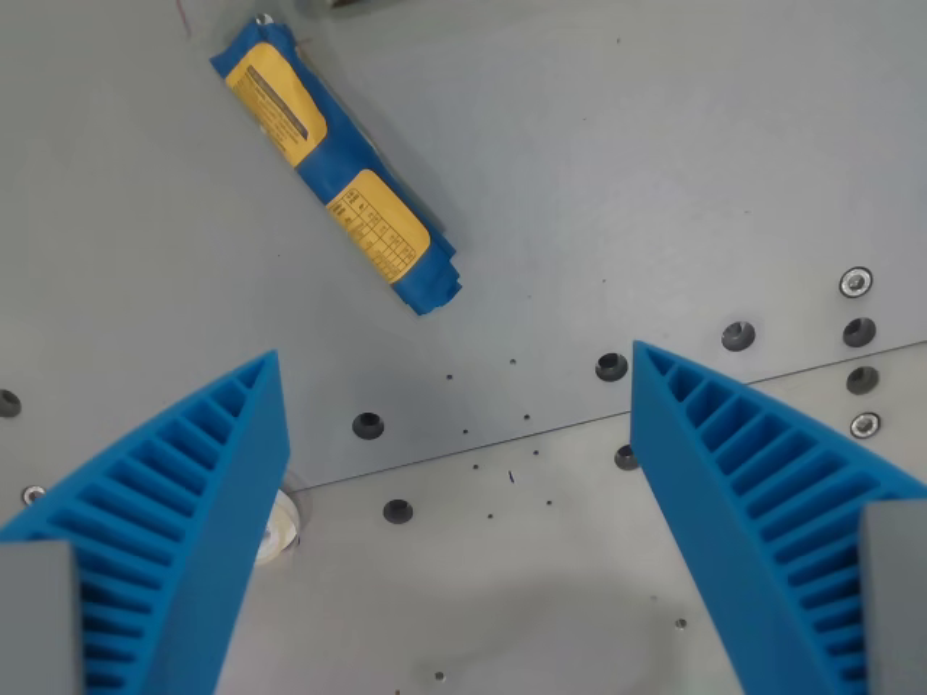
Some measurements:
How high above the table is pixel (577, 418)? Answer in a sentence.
It's 0.0 centimeters up.

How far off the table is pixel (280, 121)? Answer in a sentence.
It's 3.1 centimeters up.

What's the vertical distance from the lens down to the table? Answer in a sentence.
The camera is at 43.2 centimeters.

